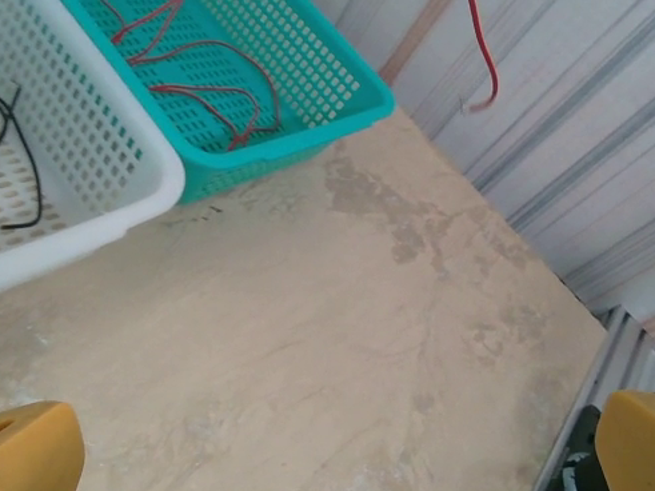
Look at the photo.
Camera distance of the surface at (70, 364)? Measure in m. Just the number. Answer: 0.346
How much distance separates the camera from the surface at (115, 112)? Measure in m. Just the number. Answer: 0.354
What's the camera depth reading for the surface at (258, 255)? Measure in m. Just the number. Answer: 0.469
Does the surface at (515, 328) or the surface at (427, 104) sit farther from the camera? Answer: surface at (427, 104)
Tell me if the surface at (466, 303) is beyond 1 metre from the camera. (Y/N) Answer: N
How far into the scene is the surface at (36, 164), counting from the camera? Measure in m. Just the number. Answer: 0.403
